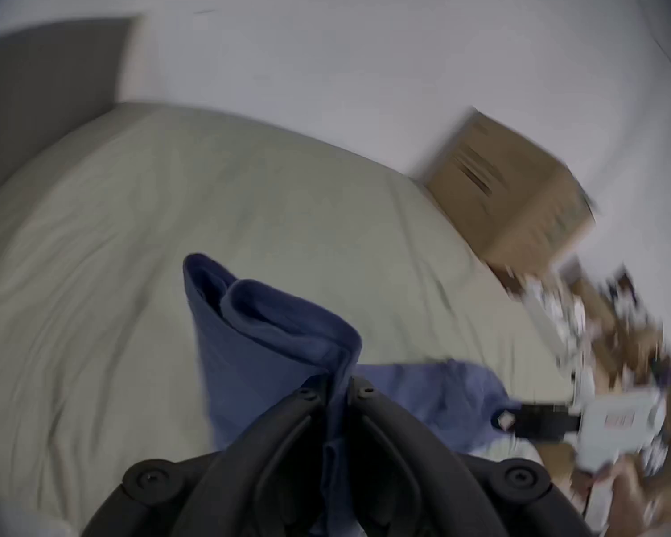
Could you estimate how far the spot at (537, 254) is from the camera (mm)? ~906 mm.
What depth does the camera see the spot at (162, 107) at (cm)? ~73.2 cm.
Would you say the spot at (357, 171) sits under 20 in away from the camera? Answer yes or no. No.
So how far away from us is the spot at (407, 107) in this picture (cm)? ~95.8 cm.
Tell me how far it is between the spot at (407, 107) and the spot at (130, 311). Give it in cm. ~119.8 cm.
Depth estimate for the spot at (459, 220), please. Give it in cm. ~98.4 cm.
